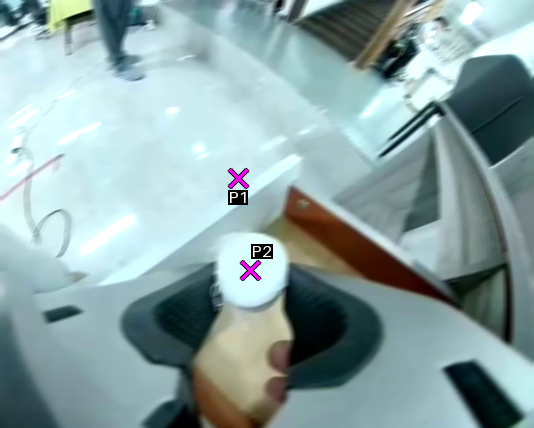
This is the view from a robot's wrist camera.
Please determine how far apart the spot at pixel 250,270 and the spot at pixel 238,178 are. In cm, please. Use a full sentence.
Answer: The direct distance between the spot at pixel 250,270 and the spot at pixel 238,178 works out to 74.4 cm.
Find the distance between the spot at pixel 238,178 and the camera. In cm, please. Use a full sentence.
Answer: The spot at pixel 238,178 appears at a camera distance of 79.2 cm.
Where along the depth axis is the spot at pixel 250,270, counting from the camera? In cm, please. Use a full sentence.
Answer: In camera coordinates, the spot at pixel 250,270 has a depth of 8.7 cm.
